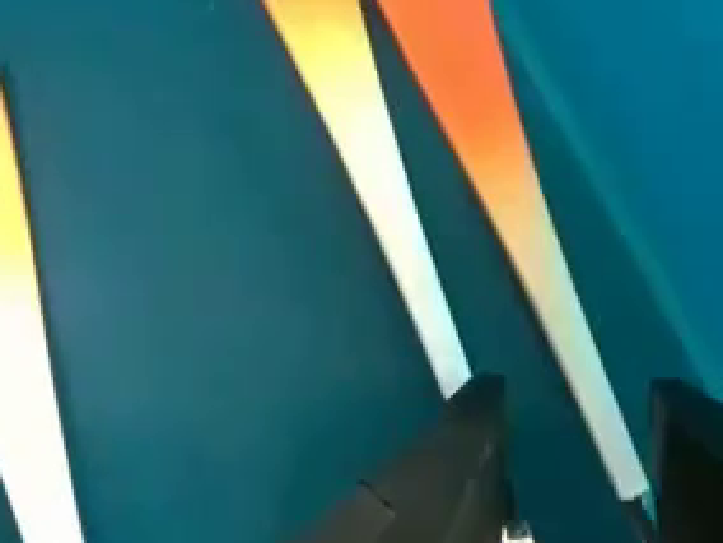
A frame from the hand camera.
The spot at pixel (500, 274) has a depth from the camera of 0.118 metres.
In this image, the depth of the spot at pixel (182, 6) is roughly 0.124 metres.
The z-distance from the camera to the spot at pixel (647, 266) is 0.118 metres.
